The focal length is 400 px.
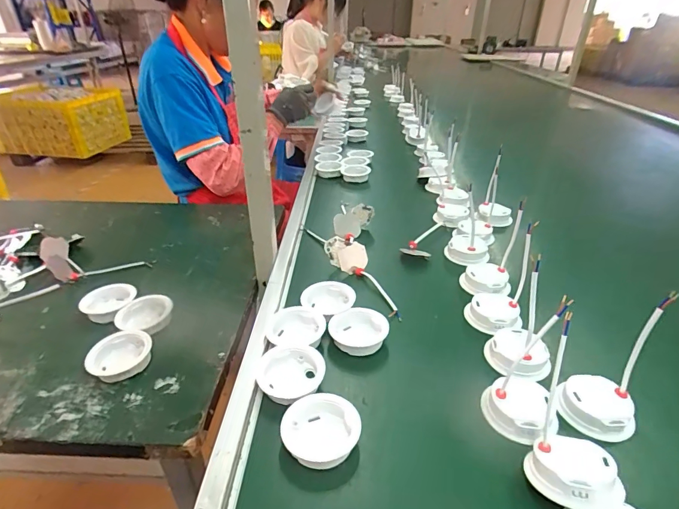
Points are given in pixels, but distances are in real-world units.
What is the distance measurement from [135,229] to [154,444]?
53.7 cm

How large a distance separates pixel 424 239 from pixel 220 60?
0.709 meters

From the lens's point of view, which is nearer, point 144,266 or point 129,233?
point 144,266

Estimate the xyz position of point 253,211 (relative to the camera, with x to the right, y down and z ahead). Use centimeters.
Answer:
(-12.8, -6.5, 59.5)

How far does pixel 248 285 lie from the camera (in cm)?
65.1

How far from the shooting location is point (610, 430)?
387mm

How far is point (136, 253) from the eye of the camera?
2.407ft

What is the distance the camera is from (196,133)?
91.5 centimetres

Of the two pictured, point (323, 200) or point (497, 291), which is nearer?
point (497, 291)

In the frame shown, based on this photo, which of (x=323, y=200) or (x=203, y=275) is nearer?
(x=203, y=275)

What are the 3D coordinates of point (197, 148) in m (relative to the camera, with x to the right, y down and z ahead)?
(-0.333, -0.250, 0.940)

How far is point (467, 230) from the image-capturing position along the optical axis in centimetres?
72.3

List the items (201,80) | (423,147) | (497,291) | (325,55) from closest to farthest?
(497,291) → (201,80) → (423,147) → (325,55)

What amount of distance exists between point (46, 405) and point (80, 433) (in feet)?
0.227

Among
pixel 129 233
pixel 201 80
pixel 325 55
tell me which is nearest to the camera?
pixel 129 233

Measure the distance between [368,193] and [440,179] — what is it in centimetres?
17.9

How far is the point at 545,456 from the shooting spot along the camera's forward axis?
341 mm

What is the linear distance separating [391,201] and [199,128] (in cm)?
48.0

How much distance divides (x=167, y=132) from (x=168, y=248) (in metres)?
0.328

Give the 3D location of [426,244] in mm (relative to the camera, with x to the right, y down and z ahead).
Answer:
(154, -19, 713)

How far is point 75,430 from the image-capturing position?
16.54 inches

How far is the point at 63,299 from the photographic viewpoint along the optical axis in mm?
616

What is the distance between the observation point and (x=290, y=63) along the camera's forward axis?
8.007ft
